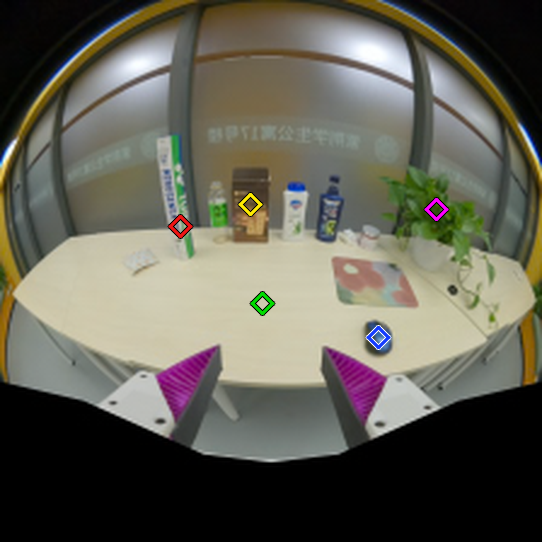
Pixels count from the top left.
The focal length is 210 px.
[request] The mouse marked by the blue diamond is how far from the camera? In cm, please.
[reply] 37.9 cm
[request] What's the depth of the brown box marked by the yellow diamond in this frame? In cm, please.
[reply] 63.9 cm
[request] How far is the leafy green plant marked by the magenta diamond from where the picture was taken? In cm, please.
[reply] 51.3 cm
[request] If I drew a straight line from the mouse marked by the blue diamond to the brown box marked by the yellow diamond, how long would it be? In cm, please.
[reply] 51.7 cm
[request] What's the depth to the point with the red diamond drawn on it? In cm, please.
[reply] 56.6 cm
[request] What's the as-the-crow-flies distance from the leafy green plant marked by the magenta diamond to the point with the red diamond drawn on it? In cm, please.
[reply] 81.4 cm
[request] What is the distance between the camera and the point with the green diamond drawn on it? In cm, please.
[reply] 50.3 cm
